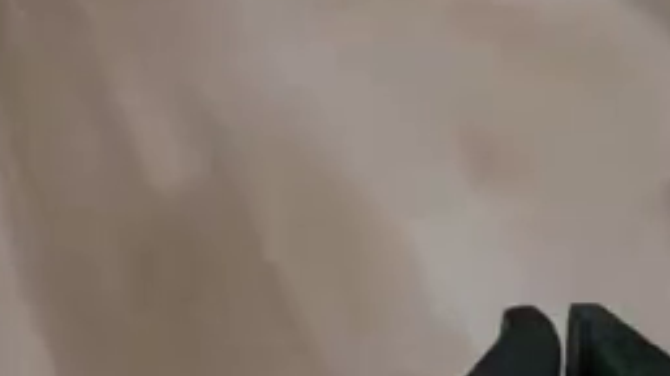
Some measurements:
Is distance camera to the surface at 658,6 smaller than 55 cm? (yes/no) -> yes
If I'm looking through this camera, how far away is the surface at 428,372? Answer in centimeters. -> approx. 18.0 cm
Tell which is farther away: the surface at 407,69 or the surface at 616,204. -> the surface at 407,69
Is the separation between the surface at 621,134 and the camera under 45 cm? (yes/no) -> yes
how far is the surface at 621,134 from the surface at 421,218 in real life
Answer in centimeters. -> approx. 5.4 cm
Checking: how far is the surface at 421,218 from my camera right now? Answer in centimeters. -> approx. 20.1 cm
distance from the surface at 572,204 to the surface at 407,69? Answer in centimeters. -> approx. 6.2 cm
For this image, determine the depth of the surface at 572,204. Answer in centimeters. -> approx. 19.3 cm
